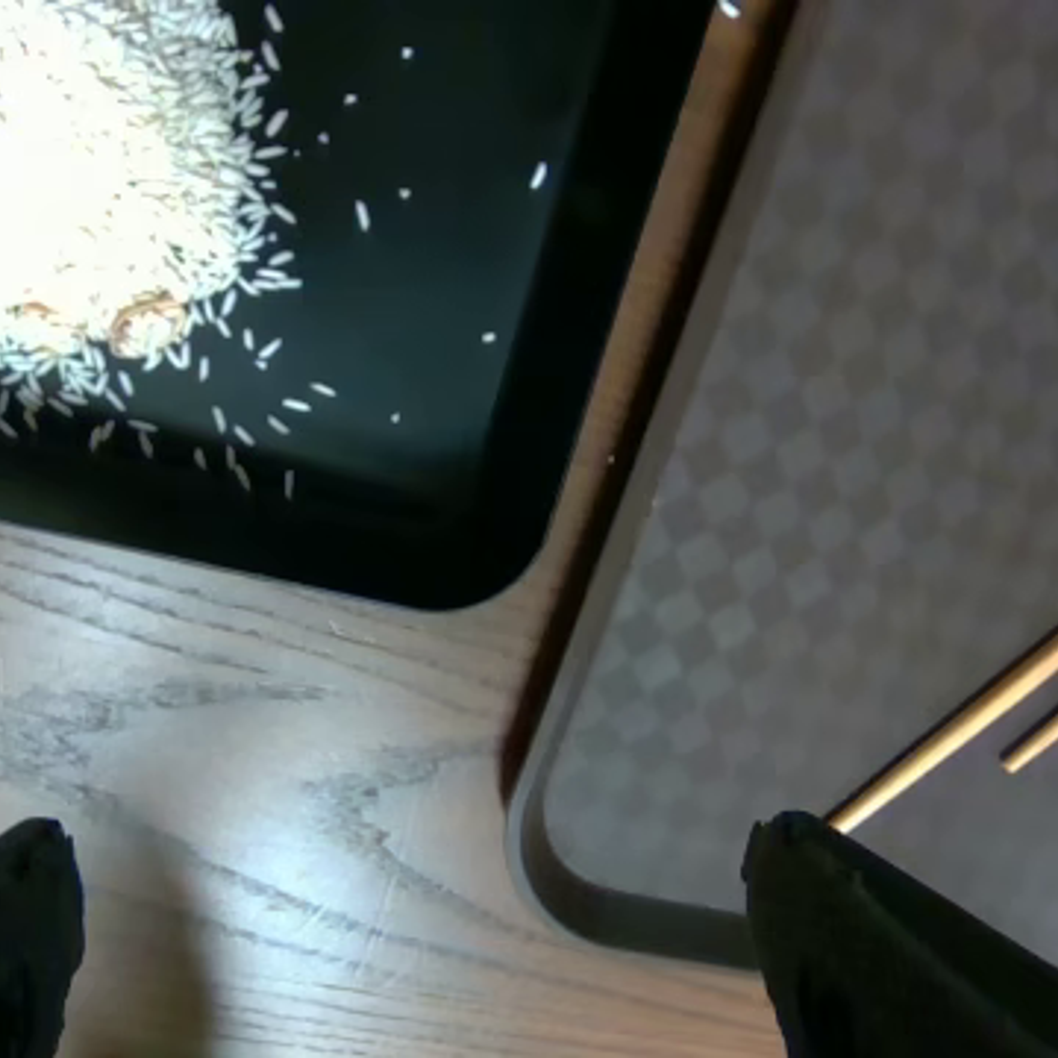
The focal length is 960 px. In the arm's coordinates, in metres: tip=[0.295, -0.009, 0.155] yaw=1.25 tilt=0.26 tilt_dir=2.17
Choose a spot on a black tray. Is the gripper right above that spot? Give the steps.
Black tray: pixel (533, 83)
Where the gripper would land: (307, 505)
Gap right in the picture ~ 0.056 m
Gap up in the picture ~ 0.103 m
Picture right, in the arm's axes = (cos(yaw), sin(yaw)) = (cos(1.25), sin(1.25)) = (0.315, 0.949)
Picture up, in the arm's axes = (-sin(yaw), cos(yaw)) = (-0.949, 0.315)
Move = gap right * picture right + gap up * picture up = 0.056 * (0.315, 0.949) + 0.103 * (-0.949, 0.315) = (-0.080, 0.086) m
Target = tip + move = (0.295, -0.009) + (-0.080, 0.086) = (0.215, 0.077) m
Length of the move = sqrt((-0.080)**2 + 0.086**2) = 0.117 m
Lined up (within 0.02 m)? 0.117 >= 0.02, so no
